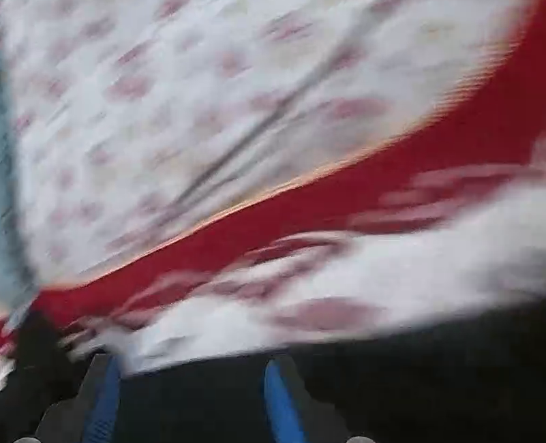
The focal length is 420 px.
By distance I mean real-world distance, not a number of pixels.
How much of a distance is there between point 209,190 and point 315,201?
0.126 m

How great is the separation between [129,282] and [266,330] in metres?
0.235

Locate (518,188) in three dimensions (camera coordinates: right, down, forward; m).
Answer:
(0.167, -0.025, 0.248)

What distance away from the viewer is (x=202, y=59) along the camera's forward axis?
0.398 metres

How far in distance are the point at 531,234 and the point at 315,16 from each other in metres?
0.257

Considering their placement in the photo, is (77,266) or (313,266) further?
(77,266)

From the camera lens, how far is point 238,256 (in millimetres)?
357

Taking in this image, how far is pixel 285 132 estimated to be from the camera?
1.285ft

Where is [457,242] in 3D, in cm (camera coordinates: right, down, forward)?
(11.3, 1.0, 23.9)

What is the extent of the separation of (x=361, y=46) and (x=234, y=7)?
0.131 meters

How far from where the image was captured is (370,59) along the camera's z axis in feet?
1.144

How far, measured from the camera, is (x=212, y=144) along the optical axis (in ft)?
1.342

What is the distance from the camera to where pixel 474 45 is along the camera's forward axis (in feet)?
1.047

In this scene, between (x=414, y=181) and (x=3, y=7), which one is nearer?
(x=414, y=181)

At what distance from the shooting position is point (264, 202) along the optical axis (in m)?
0.412

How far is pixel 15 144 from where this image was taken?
499mm

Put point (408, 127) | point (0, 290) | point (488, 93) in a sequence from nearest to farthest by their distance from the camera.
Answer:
point (488, 93) → point (408, 127) → point (0, 290)

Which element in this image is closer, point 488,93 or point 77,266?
point 488,93

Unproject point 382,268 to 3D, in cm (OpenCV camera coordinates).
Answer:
(7.0, 2.8, 25.7)

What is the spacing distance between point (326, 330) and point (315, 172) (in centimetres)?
19.6

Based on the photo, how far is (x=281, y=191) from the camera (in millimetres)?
412

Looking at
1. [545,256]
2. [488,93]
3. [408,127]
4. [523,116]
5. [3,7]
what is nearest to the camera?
[545,256]

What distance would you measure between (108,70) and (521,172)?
42.6 centimetres
